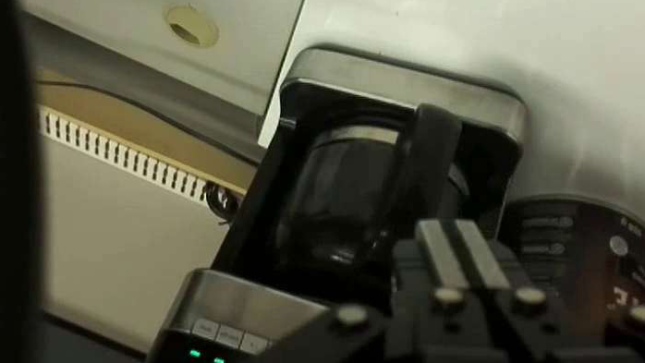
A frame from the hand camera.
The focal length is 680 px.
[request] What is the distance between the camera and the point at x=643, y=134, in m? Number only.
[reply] 0.518
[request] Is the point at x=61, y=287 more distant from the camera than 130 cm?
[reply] Nope
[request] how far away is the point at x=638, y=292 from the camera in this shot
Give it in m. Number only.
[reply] 0.580
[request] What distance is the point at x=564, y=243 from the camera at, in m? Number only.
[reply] 0.596
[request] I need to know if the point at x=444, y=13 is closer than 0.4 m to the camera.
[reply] Nope
